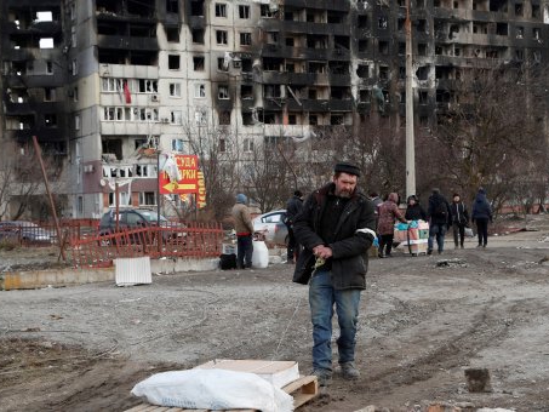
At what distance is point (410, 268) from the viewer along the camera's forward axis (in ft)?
61.1

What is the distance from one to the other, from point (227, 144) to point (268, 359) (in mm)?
59306

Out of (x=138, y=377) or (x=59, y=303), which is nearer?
(x=138, y=377)

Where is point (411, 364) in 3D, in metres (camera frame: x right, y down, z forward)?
(1.35, 1.56, 8.21)

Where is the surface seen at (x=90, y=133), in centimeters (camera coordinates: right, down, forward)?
(-1723, -675, 7876)

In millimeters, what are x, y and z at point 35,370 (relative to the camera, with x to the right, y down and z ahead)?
(-2452, 1688, 8667)

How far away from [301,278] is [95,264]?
13.0 meters

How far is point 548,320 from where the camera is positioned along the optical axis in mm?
10719

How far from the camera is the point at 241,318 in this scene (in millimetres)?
11705

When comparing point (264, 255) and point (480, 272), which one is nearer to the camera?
point (480, 272)

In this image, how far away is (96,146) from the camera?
77663mm

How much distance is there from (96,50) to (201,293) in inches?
2595

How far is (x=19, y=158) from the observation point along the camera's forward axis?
74.4 metres

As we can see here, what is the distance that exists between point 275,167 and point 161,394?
50970 mm

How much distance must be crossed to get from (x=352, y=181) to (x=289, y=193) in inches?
1859

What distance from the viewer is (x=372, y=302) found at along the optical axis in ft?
42.9

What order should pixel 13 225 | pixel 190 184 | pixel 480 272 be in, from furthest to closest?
pixel 13 225
pixel 190 184
pixel 480 272

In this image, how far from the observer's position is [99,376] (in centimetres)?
827

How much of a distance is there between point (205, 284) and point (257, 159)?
4212cm

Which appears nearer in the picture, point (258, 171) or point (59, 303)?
point (59, 303)

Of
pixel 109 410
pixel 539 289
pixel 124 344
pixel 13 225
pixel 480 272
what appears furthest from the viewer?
pixel 13 225

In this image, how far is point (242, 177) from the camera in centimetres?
5894

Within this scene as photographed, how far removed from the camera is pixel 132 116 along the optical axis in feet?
259
